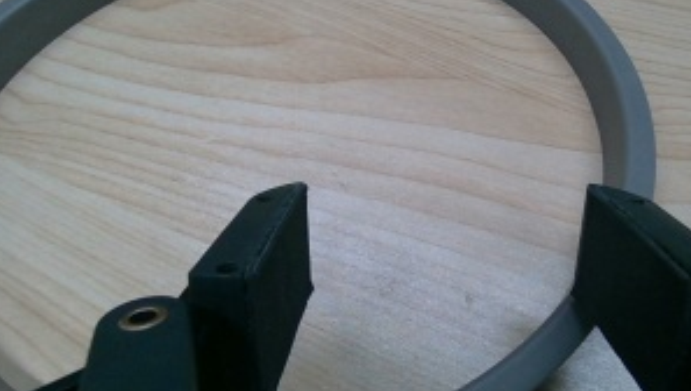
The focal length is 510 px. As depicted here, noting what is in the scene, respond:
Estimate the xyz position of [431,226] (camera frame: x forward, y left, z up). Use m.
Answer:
(0.132, -0.023, -0.008)

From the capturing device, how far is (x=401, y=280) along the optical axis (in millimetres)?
124

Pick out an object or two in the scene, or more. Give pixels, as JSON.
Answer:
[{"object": "grey ring", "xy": [617, 96]}]

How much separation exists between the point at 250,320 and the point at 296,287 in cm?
2.3

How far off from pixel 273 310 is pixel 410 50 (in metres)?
0.123

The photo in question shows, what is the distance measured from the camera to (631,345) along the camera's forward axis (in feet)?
0.240

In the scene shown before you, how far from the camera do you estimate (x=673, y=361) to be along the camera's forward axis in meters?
0.063

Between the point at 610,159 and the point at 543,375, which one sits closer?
the point at 543,375

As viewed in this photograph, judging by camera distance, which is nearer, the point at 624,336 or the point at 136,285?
the point at 624,336

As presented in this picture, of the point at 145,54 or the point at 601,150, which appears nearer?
the point at 601,150

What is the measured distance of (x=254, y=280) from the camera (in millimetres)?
69

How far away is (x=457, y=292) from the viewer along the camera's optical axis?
121 mm

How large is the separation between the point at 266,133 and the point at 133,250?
0.049 m

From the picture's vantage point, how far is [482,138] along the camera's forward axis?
0.486 ft

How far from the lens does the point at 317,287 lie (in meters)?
0.125

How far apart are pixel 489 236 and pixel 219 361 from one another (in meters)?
0.081

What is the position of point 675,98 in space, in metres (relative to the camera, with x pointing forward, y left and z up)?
(0.152, -0.107, 0.031)

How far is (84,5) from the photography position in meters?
0.195
